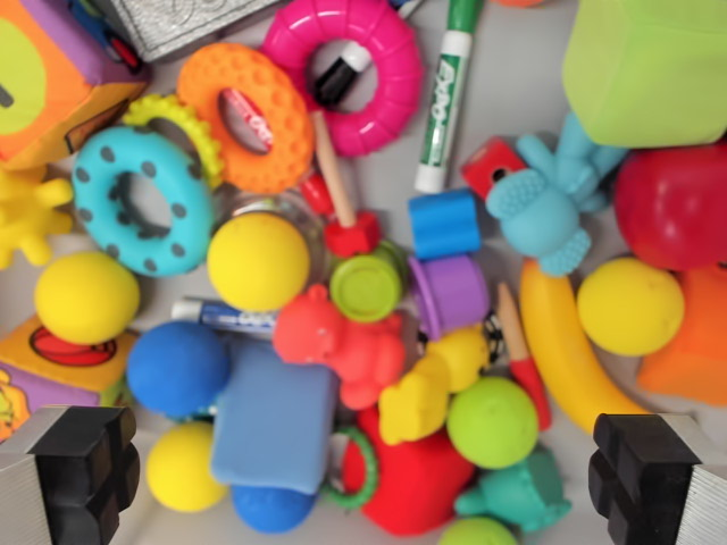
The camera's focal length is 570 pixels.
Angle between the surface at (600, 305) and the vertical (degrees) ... 39 degrees
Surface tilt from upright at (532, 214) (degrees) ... 79 degrees
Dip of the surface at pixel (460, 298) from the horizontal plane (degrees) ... 16 degrees
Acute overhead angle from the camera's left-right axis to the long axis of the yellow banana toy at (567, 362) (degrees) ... 56 degrees
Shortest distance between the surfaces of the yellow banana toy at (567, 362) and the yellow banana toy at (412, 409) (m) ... 0.026 metres
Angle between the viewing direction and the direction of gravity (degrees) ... 19 degrees
